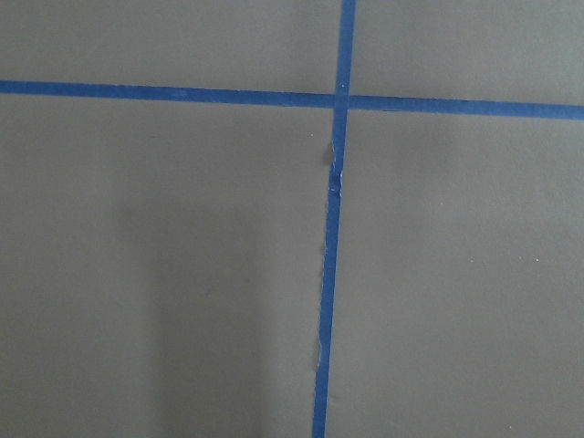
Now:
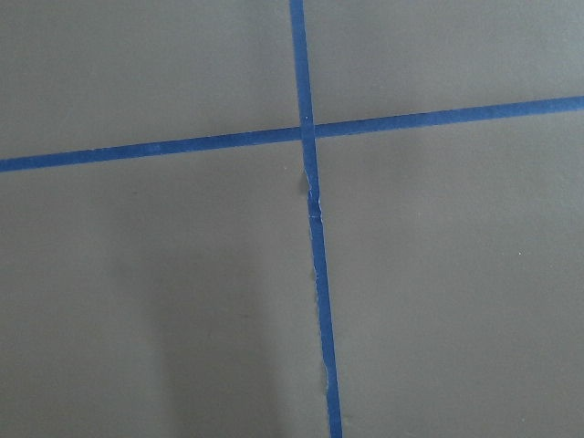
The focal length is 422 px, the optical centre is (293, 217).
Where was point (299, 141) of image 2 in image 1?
[331, 110]
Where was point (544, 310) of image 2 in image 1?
[551, 321]
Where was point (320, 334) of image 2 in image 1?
[320, 310]
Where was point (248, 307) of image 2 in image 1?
[252, 271]
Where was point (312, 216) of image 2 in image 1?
[331, 189]
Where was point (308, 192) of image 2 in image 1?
[332, 163]
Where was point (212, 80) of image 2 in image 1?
[250, 32]
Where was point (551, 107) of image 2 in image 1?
out of view
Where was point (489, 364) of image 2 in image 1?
[486, 367]
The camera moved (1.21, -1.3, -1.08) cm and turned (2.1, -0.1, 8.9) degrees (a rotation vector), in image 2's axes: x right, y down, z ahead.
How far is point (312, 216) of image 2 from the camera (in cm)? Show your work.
Match in image 1: (331, 189)
Lens distortion: small
Without the rotation = (331, 189) rotated by (-2.1, 0.1, -8.9) degrees = (328, 199)
Disparity in y = 199 - 216 = -17 px
Pixels from centre = 199 - 217 = -18 px
Depth = (focal length × move down - pixels from centre × move ahead) / disparity = (422 × (-1.3) - (-18) × (-1.08)) / (-17) = (-548.6 - 19.44) / (-17) = -568.04 / (-17) = 33.4 cm
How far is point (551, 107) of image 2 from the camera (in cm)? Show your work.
Match in image 1: out of view, so can't triangulate
Estimated depth ≈ 31.8 cm
